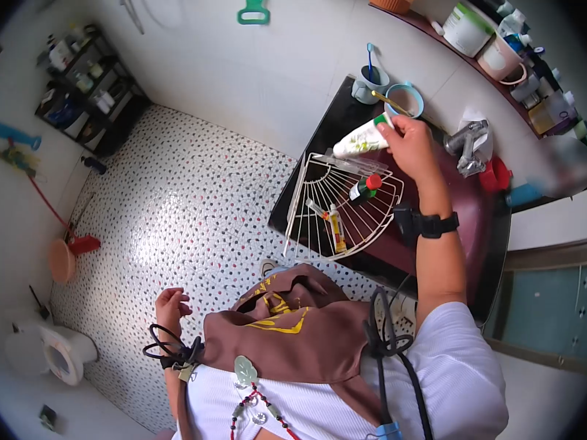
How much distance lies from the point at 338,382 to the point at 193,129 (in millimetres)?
1545

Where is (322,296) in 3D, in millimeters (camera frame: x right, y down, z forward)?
(58, 151, 426)

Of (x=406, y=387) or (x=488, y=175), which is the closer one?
(x=406, y=387)

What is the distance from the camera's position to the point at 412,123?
0.268 metres

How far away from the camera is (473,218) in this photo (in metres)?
0.571

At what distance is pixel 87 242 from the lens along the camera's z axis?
1.100 m

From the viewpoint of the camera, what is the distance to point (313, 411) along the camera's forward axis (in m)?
0.134

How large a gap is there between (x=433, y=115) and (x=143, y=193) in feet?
5.127

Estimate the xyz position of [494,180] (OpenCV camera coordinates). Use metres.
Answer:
(0.620, -0.123, 0.476)

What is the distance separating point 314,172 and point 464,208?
52.6 centimetres

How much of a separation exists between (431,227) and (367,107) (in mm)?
445

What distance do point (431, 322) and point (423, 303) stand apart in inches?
3.58

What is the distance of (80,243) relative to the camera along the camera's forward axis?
1.089 m

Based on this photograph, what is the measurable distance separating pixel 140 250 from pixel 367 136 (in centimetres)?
138.9

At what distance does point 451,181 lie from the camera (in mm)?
591

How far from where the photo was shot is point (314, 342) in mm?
207

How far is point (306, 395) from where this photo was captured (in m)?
0.150

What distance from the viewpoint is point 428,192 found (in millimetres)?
273

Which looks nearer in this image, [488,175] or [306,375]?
[306,375]

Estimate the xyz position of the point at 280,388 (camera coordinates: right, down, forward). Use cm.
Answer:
(-1.1, 15.4, 16.4)
